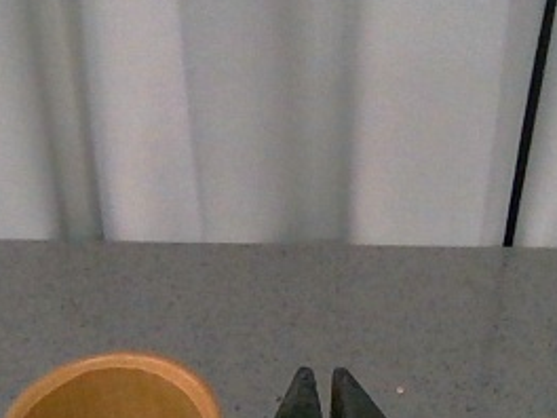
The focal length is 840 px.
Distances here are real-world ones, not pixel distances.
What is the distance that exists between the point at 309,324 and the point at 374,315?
0.046 meters

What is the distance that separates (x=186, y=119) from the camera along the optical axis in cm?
60.0

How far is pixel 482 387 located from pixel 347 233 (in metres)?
0.199

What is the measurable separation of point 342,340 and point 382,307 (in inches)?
1.91

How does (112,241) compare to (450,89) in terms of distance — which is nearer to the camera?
(450,89)

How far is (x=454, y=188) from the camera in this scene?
25.23 inches

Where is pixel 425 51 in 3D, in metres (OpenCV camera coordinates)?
(0.099, -0.107, 0.579)

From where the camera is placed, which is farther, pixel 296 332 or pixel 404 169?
pixel 404 169

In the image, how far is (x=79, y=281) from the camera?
0.612 metres

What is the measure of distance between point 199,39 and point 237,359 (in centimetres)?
21.5

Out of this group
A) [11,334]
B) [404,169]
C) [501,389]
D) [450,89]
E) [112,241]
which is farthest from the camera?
[112,241]

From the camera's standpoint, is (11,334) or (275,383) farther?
(11,334)

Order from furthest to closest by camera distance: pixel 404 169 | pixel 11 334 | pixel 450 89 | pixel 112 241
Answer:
pixel 112 241 > pixel 404 169 > pixel 450 89 > pixel 11 334

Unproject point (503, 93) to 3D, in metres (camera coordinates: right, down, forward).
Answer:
(0.157, -0.081, 0.599)

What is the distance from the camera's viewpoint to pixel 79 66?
622mm

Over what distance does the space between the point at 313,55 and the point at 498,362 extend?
9.73 inches

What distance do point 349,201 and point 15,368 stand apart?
28.2 cm

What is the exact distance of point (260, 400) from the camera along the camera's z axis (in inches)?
20.04

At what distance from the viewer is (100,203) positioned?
681 mm

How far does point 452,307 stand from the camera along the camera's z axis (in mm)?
593

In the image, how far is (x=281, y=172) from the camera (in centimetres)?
64.4

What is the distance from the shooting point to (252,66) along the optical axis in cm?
58.9

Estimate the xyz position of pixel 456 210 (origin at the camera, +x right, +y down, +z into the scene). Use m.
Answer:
(0.135, 0.001, 0.650)
